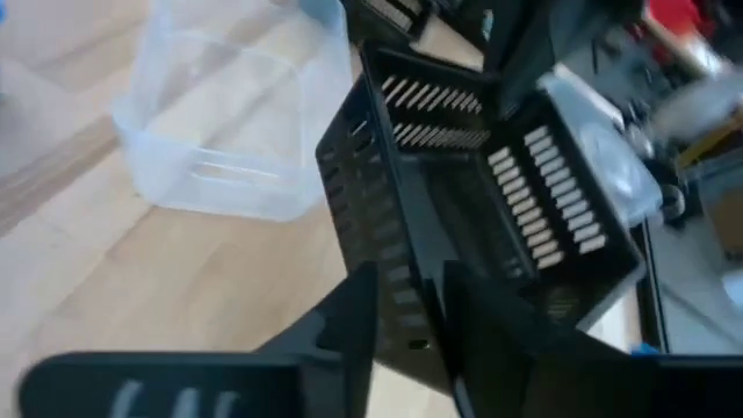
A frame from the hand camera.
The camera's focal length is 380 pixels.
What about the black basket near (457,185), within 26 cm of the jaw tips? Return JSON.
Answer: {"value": true}
